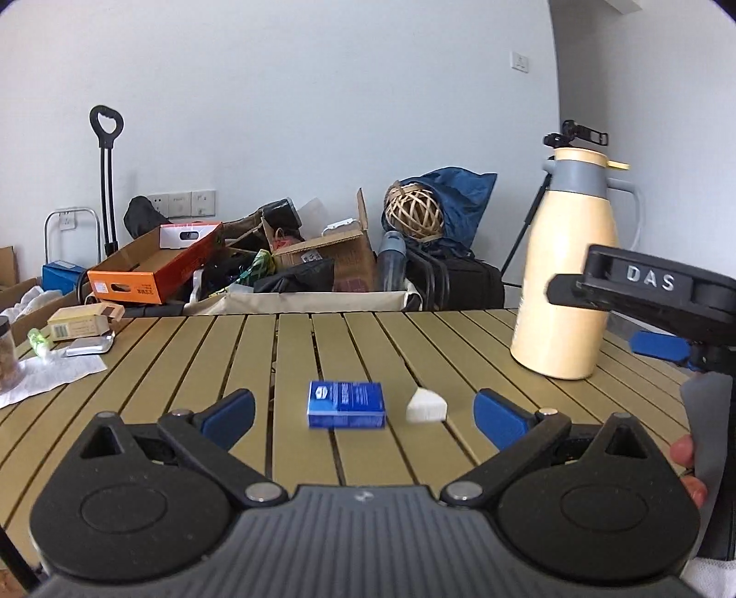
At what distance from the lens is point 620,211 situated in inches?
71.11

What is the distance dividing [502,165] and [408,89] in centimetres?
46.6

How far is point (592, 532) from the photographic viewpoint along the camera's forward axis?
0.04 metres

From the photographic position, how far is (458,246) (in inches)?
40.92

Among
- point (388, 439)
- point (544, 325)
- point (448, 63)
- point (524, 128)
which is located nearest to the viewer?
point (388, 439)

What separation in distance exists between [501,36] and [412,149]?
2.420ft

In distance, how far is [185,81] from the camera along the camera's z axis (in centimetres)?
88.1

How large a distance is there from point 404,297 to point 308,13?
1.09 meters

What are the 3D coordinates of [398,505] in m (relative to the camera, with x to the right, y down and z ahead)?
(0.006, 0.037, 0.056)

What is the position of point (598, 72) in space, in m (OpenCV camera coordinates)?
(1.683, -1.702, 1.615)

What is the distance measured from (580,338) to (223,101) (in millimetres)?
1200

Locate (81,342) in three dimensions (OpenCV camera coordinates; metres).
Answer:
(-0.475, 0.060, 0.425)

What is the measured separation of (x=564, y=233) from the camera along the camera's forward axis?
381 mm

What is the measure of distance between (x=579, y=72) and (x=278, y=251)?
2600 mm

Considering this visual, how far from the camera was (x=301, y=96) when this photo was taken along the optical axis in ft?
3.26

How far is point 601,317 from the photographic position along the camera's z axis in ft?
1.28

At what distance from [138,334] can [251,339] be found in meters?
0.22

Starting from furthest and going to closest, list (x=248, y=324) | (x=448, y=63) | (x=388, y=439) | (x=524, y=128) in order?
(x=524, y=128)
(x=448, y=63)
(x=248, y=324)
(x=388, y=439)

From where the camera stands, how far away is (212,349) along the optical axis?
0.47m

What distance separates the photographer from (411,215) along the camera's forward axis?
41.14 inches

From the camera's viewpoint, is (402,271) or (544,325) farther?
(402,271)

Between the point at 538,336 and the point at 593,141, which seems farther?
the point at 593,141

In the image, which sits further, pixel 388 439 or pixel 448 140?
pixel 448 140
